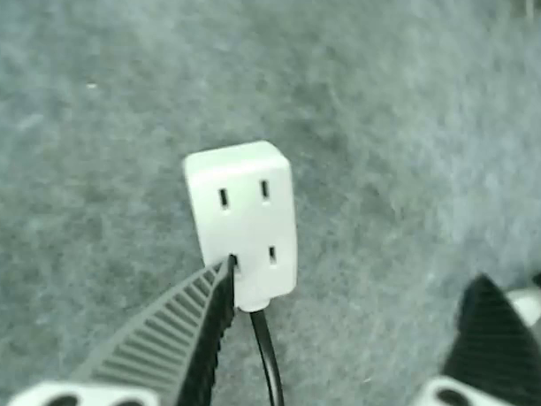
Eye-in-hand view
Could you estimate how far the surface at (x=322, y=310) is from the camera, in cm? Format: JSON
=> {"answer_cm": 16.0}
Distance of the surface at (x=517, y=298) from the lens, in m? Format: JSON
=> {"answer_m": 0.215}
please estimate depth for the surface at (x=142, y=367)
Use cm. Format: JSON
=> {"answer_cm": 8.1}
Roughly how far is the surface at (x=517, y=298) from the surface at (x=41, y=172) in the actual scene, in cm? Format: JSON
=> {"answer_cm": 22.9}
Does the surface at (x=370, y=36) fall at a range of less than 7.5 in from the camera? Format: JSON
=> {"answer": true}
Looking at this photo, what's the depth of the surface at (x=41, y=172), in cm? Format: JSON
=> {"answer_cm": 10.5}
